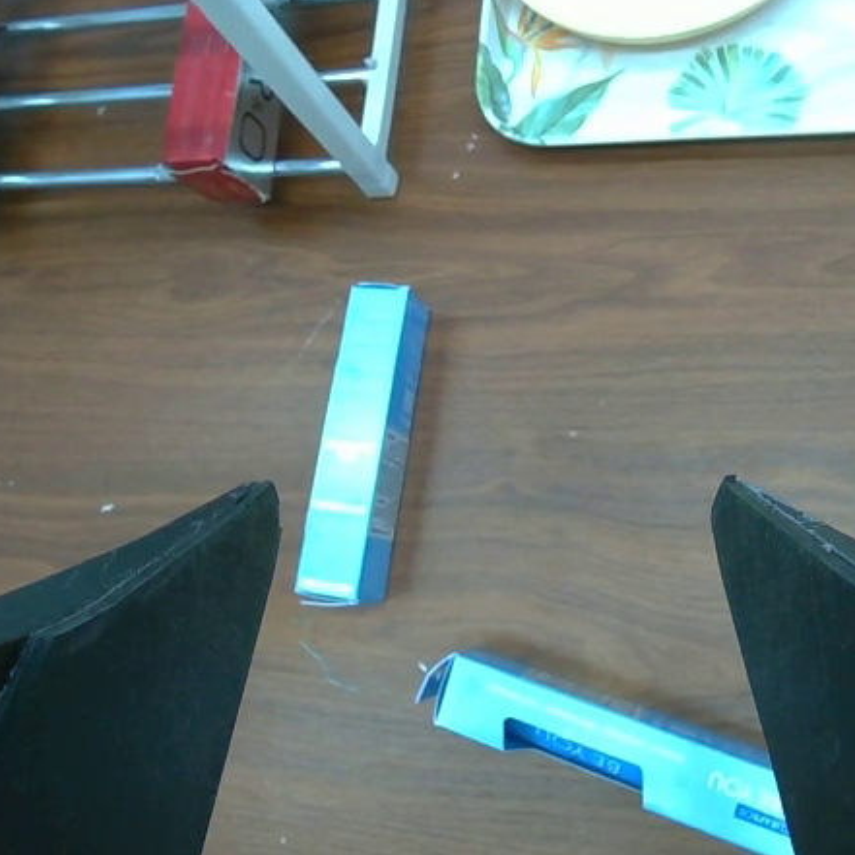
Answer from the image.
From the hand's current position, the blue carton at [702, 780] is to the right.
